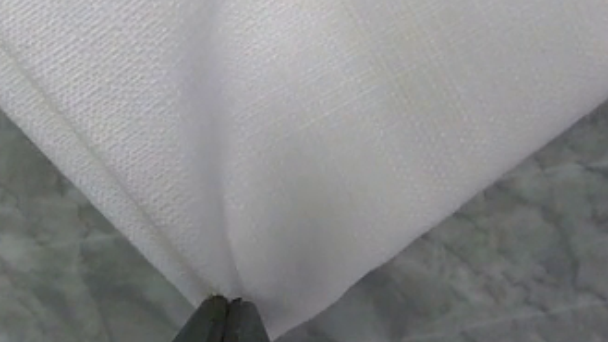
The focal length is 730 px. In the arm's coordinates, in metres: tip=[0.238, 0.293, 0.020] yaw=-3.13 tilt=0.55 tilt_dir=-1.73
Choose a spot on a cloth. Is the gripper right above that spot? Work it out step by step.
Cloth: pixel (281, 19)
Where the gripper would land: (223, 302)
Error right in the picture ≈ 0.010 m
Error up in the picture ≈ 0.060 m
Picture right, in the arm's axes = (cos(yaw), sin(yaw)) = (cos(-3.13), sin(-3.13)) = (-1.000, -0.012)
Picture up, in the arm's axes = (-sin(yaw), cos(yaw)) = (0.012, -1.000)
Move = error right × picture right + error up × picture up = 0.010 × (-1.000, -0.012) + 0.060 × (0.012, -1.000) = (-0.009, -0.060) m
Goal = tip + move = (0.238, 0.293) + (-0.009, -0.060) = (0.229, 0.233) m
Distance to move = √((-0.009)² + (-0.060)²) = 0.061 m
Lined up (within 0.02 m)? 0.061 ≥ 0.02, so no
